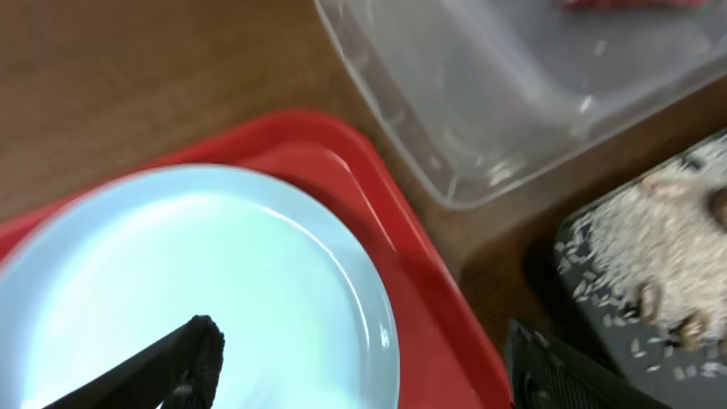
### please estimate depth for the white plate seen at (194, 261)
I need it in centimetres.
Close to 18.5 cm.

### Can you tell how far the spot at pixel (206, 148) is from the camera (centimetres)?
19.4 cm, roughly.

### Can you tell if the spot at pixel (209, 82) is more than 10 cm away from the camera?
yes

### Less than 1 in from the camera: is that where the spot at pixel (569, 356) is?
no

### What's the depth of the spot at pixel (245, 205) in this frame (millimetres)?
Roughly 188 mm.

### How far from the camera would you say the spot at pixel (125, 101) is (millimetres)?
About 211 mm from the camera.

